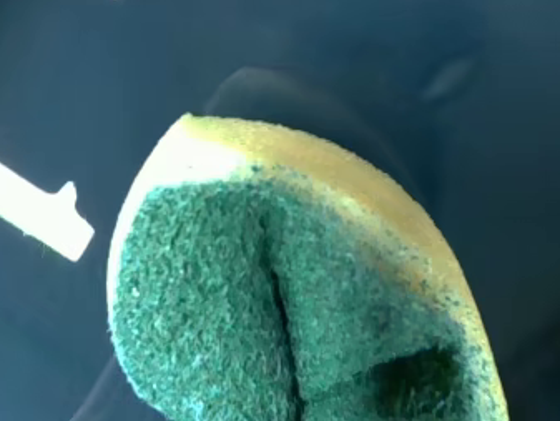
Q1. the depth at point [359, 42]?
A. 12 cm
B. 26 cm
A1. A.

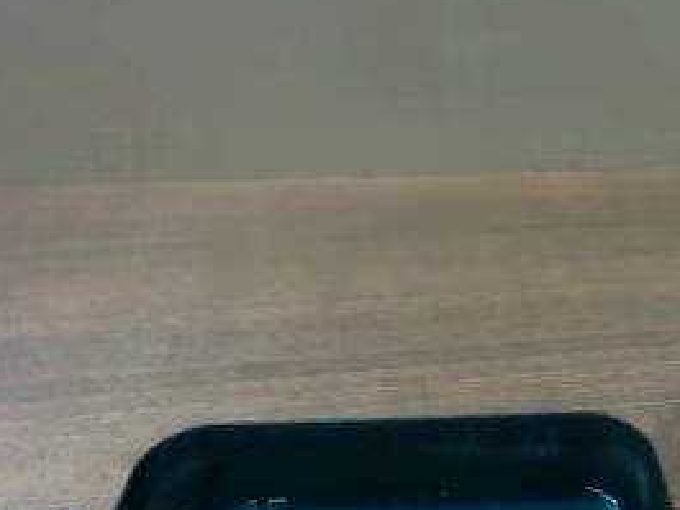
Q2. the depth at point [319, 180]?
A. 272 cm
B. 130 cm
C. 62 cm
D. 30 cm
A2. C.

